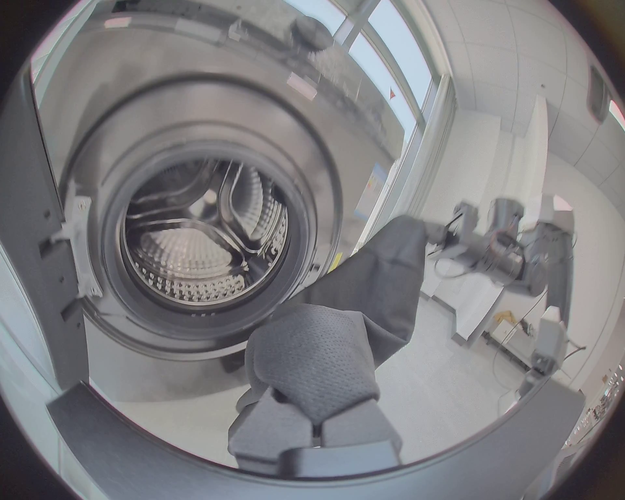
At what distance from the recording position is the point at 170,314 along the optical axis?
239 mm

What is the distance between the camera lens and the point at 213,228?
0.46 metres

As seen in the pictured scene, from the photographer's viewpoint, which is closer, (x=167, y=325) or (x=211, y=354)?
(x=167, y=325)

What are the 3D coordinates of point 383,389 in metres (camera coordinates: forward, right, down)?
(0.600, 0.328, 0.641)

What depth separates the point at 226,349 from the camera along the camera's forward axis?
309 mm

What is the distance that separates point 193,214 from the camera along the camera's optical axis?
408mm

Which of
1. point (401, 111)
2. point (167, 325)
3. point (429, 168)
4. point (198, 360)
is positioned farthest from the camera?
point (429, 168)

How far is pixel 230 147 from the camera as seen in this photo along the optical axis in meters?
0.16

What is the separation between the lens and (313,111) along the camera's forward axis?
0.19 metres

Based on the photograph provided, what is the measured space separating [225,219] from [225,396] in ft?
1.81

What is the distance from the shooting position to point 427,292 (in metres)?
1.97

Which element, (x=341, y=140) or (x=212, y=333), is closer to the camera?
(x=341, y=140)

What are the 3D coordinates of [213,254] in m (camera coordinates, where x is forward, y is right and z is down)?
(0.499, -0.318, 0.015)

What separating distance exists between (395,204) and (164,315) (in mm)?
2028

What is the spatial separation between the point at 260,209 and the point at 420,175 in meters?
1.79

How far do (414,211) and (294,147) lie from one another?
2102 mm

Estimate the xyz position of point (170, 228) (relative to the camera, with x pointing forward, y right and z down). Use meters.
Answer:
(0.386, -0.396, -0.061)

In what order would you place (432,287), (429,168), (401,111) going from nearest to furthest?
1. (401,111)
2. (429,168)
3. (432,287)

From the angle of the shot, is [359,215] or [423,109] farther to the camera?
[423,109]

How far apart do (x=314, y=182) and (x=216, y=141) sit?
0.15 metres

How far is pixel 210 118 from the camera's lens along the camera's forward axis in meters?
0.14

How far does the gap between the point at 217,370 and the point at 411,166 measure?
2.29 m

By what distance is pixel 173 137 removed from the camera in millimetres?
122
